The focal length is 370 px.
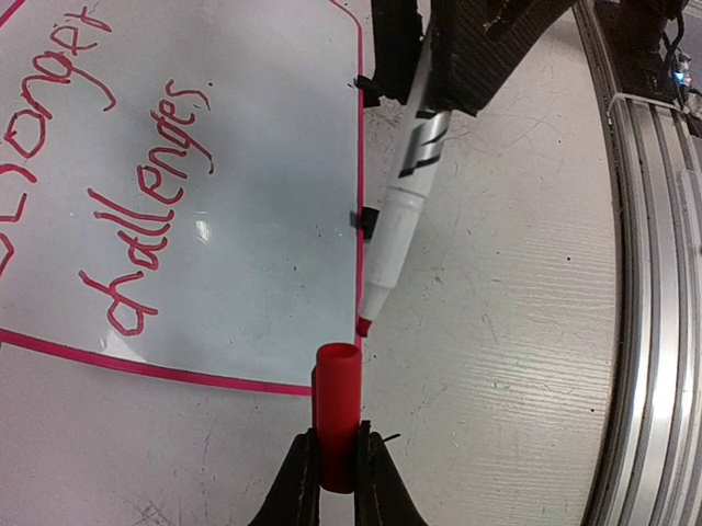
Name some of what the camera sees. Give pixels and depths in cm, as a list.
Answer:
- red cap (338, 411): 8.3 cm

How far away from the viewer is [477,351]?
25.5 centimetres

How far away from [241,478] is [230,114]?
276mm

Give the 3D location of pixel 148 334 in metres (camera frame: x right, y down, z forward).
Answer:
(-0.094, 0.038, 0.162)

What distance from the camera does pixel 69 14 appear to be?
165mm

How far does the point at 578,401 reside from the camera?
0.220 metres

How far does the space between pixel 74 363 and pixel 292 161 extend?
33.7 centimetres

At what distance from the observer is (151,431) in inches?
11.32

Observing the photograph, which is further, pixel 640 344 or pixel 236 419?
pixel 236 419

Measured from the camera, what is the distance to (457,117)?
0.340 m

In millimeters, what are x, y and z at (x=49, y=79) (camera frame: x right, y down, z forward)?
(-167, -101, 152)

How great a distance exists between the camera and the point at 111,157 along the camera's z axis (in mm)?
172

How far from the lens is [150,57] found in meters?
0.203

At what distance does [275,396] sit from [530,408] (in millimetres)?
192

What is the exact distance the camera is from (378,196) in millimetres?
324

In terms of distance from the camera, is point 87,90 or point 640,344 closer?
point 87,90

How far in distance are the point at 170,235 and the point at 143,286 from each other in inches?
1.29

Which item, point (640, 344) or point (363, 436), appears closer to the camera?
point (363, 436)
